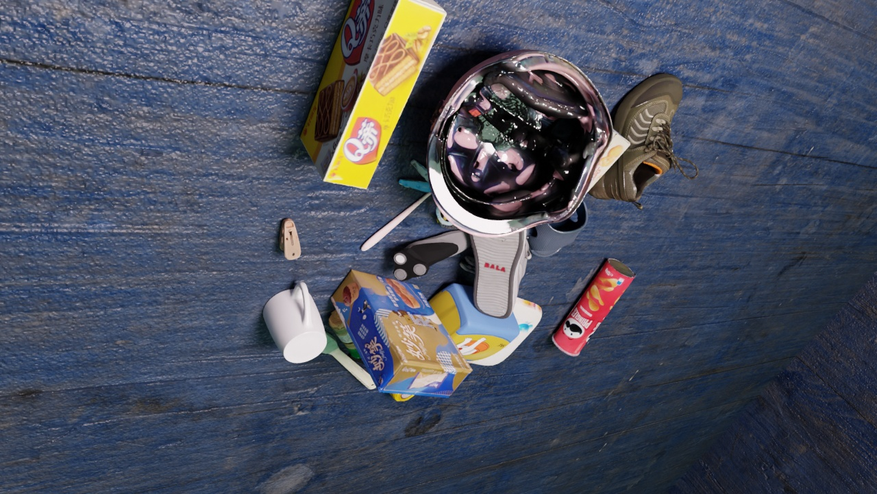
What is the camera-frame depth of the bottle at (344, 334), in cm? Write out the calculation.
Edges: (330, 314), (359, 359)
True span parallel to the image plane ≈ 9.1 cm
Apparent span = √((359 − 330)² + (359 − 314)²) = 54 px
Focal length ≈ 630 px
Distance from the camera = focal length × true span / apparent span = 630 × 9.1 / 54 = 106.2 cm
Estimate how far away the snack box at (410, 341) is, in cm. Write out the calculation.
Edges: (351, 269), (435, 396)
True span parallel to the image plane ≈ 24.3 cm
Apparent span = √((435 − 351)² + (396 − 269)²) = 152 px
Distance from the camera = focal length × true span / apparent span = 630 × 24.3 / 152 = 100.7 cm
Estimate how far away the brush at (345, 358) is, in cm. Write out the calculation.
Edges: (326, 339), (375, 388)
True span parallel to the image plane ≈ 12.6 cm
Apparent span = √((375 − 326)² + (388 − 339)²) = 69 px
Distance from the camera = focal length × true span / apparent span = 630 × 12.6 / 69 = 115.0 cm
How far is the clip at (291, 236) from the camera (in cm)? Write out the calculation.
Edges: (285, 218), (292, 260)
True span parallel to the image plane ≈ 6.0 cm
Apparent span = √((292 − 285)² + (260 − 218)²) = 43 px
Distance from the camera = focal length × true span / apparent span = 630 × 6.0 / 43 = 87.9 cm
